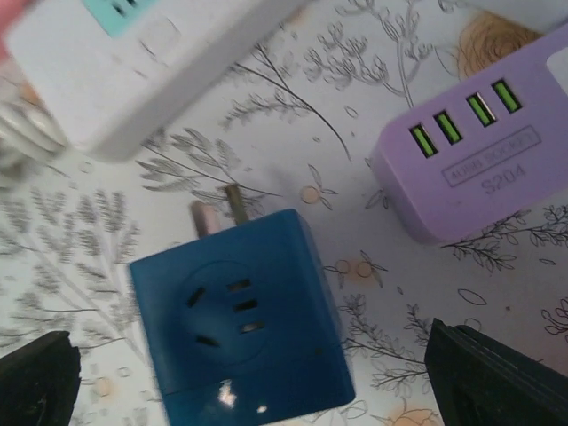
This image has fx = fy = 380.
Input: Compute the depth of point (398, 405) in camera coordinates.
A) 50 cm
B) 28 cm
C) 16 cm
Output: C) 16 cm
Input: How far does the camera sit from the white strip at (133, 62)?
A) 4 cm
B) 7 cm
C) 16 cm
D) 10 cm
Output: C) 16 cm
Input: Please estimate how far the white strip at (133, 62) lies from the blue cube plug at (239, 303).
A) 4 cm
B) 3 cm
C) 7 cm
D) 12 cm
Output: D) 12 cm
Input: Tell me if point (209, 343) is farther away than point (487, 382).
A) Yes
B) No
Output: A) Yes
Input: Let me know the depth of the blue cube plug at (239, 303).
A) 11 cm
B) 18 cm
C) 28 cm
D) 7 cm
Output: A) 11 cm
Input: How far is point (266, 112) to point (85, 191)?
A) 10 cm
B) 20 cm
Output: A) 10 cm
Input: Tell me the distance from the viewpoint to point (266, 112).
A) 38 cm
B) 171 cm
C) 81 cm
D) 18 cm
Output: D) 18 cm
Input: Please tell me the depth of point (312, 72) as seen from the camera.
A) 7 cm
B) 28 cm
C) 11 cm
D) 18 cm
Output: D) 18 cm
